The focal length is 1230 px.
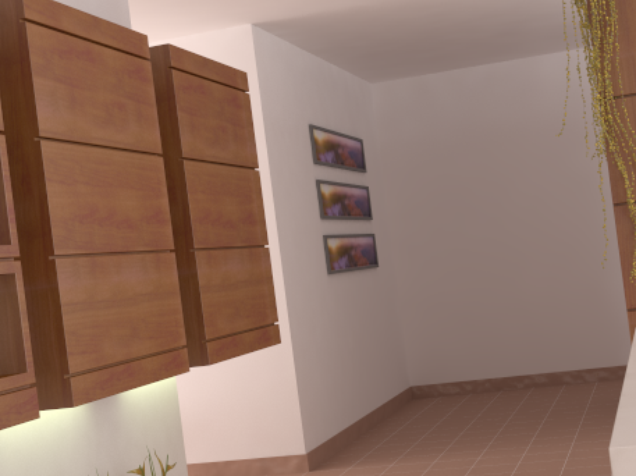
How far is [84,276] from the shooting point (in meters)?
3.65

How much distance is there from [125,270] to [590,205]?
600cm

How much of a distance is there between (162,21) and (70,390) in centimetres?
340

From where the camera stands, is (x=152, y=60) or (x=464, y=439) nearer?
(x=152, y=60)

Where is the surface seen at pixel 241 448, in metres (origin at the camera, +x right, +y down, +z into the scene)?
(-0.43, 1.18, 6.89)

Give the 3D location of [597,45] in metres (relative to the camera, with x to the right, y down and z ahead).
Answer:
(1.04, -0.72, 4.62)

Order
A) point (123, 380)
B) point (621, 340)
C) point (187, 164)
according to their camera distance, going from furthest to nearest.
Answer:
1. point (621, 340)
2. point (187, 164)
3. point (123, 380)

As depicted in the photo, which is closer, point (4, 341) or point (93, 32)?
point (4, 341)

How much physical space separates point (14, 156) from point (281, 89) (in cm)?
386

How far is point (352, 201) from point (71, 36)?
4.93 metres

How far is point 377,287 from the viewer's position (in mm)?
9029

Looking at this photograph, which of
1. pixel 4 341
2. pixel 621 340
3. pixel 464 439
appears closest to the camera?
pixel 4 341

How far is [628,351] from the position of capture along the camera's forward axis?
9.25m

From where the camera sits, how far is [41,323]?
3.51 metres

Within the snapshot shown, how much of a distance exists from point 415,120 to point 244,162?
458 centimetres

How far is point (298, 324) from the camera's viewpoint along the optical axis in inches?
275

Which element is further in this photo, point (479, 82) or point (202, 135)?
point (479, 82)

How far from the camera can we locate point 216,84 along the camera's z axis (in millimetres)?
5022

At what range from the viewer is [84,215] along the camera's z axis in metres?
3.70

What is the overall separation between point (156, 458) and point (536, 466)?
2.11 metres

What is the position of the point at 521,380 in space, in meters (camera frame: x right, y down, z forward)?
(1.55, 1.09, 9.44)

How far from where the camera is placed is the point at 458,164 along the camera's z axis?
9570mm

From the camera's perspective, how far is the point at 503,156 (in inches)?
373
